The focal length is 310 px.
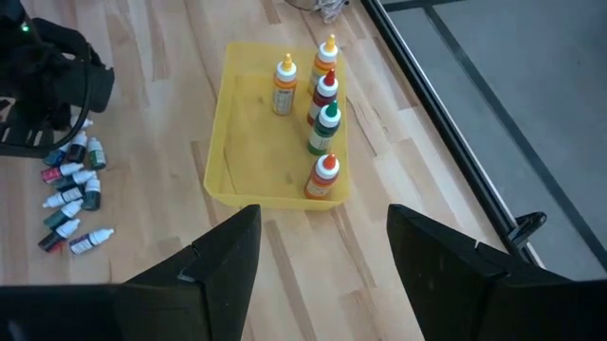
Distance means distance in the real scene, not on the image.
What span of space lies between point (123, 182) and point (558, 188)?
1904 mm

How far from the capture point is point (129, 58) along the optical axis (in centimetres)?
51.7

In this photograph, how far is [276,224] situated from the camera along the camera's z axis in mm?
436

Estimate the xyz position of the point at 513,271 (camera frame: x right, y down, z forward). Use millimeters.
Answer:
(44, 22, 64)

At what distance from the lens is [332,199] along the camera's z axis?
1.445 feet

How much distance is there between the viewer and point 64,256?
1.263 ft

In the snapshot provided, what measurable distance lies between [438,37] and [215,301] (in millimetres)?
2164

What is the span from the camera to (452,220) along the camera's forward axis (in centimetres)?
47.1

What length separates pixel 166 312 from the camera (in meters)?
0.043

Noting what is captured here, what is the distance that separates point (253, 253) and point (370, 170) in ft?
1.377

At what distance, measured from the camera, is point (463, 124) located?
161.7 cm

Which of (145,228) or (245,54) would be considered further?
(245,54)

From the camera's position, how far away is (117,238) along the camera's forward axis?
0.402 m

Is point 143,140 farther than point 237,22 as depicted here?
No

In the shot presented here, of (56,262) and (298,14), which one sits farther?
(298,14)

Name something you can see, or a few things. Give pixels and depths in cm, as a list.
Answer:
- yellow tray (237, 142): 48.0 cm

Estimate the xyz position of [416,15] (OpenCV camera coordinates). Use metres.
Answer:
(0.729, -0.960, 1.926)

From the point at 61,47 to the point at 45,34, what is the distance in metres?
0.021
